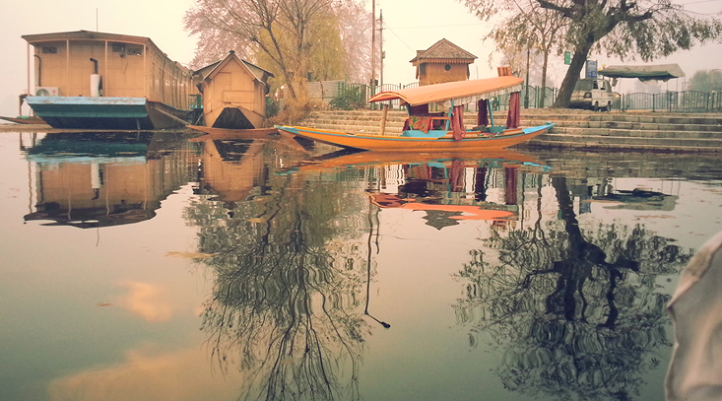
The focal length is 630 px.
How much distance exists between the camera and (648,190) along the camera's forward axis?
1045 centimetres

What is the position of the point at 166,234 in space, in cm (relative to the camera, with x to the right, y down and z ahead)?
(-197, 35, 630)

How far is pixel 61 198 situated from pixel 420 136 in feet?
38.6

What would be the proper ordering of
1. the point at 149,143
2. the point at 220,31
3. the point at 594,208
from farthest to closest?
1. the point at 220,31
2. the point at 149,143
3. the point at 594,208

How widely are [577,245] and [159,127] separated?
31.2 m

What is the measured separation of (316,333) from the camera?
11.9 ft

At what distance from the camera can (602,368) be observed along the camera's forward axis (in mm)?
3199

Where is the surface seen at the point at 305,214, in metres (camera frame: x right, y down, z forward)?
(-0.67, 0.17, 7.58)

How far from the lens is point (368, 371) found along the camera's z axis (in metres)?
3.12

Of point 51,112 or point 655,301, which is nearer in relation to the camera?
point 655,301

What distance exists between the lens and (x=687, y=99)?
4196 centimetres

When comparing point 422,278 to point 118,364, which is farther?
point 422,278

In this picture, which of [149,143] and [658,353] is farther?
[149,143]

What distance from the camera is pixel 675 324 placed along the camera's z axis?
3.34 feet

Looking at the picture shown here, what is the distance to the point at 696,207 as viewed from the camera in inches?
336

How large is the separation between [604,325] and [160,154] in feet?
49.6

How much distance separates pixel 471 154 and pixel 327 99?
75.4ft

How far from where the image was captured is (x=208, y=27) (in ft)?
171

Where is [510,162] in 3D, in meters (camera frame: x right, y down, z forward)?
(3.81, -0.98, 16.03)

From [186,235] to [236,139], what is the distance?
22.0m

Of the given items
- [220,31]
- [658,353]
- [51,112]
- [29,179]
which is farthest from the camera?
[220,31]

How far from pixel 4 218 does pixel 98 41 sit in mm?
25544

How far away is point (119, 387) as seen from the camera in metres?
2.90
